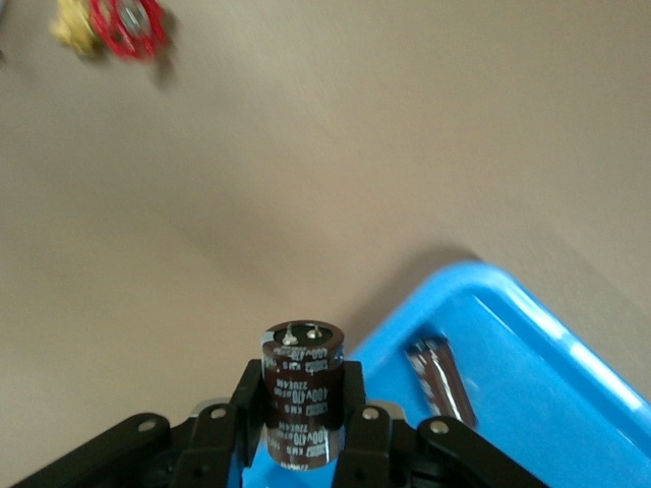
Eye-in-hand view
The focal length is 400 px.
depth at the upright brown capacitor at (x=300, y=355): 13cm
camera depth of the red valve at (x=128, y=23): 24cm
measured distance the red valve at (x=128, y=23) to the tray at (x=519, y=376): 34cm
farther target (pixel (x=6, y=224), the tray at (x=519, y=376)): pixel (x=6, y=224)
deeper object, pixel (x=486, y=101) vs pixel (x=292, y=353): pixel (x=486, y=101)
